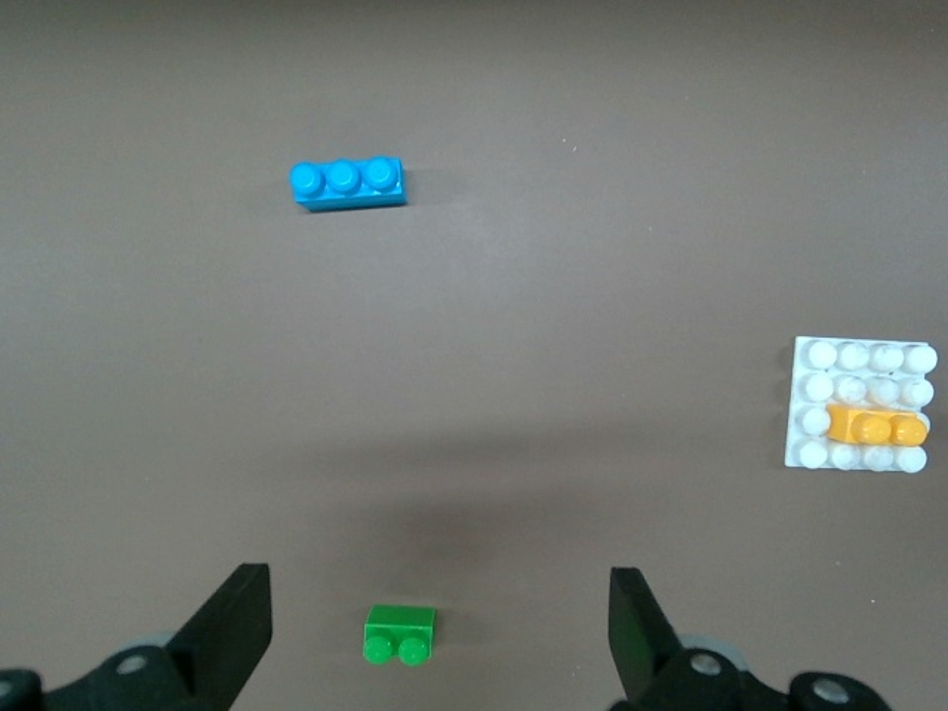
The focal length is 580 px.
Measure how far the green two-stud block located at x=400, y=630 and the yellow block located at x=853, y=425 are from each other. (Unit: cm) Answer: about 45.3 cm
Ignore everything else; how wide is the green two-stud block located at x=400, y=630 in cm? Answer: about 6.3 cm
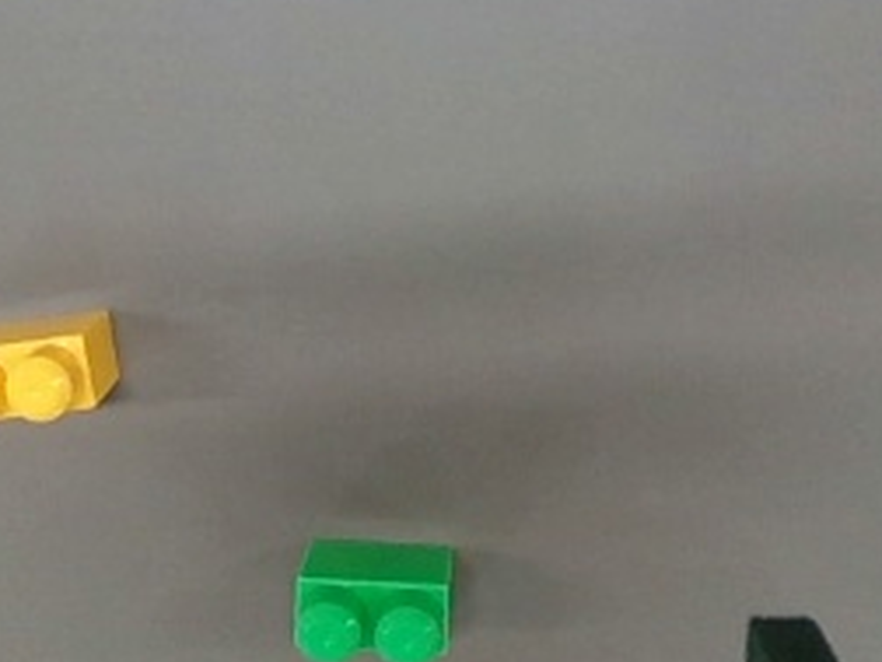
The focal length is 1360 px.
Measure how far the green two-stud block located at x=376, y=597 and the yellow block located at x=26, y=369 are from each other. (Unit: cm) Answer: about 16.6 cm
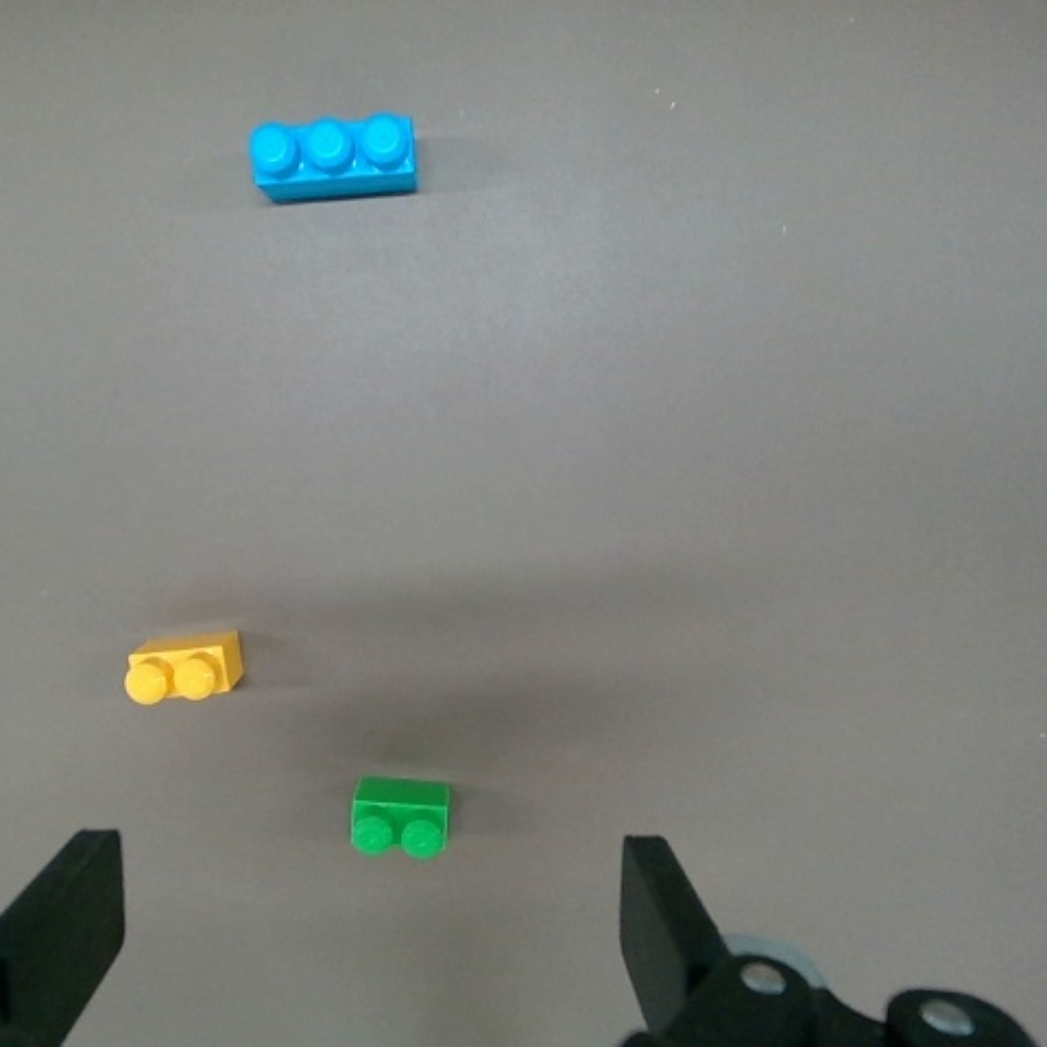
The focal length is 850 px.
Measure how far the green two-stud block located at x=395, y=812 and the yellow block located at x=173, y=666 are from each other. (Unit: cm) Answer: about 17.0 cm
